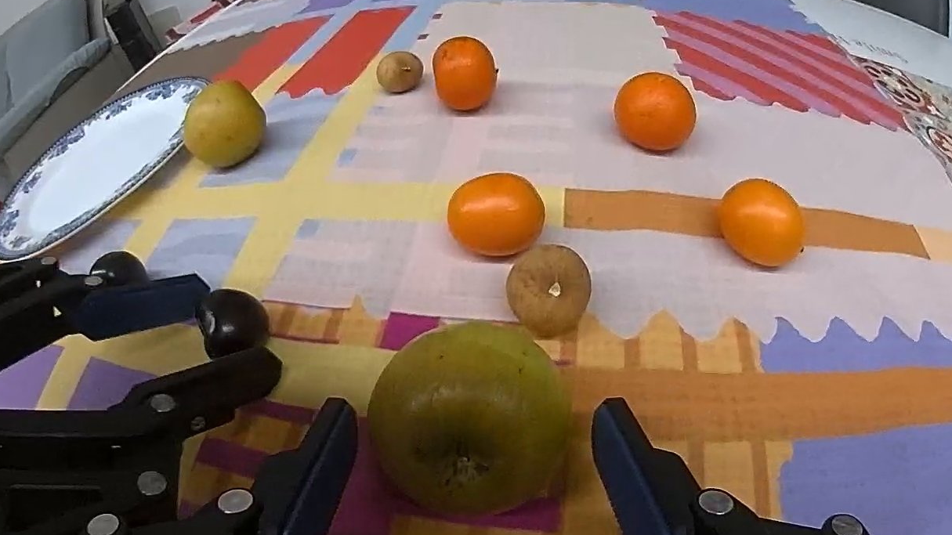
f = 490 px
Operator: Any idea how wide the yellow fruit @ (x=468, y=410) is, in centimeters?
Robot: about 4.5 cm
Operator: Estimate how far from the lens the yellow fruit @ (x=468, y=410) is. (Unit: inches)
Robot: about 3.8 in
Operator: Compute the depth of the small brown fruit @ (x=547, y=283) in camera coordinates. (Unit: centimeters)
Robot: about 14.3 cm
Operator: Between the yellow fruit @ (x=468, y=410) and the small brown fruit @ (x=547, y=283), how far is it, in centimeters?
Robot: about 5.8 cm
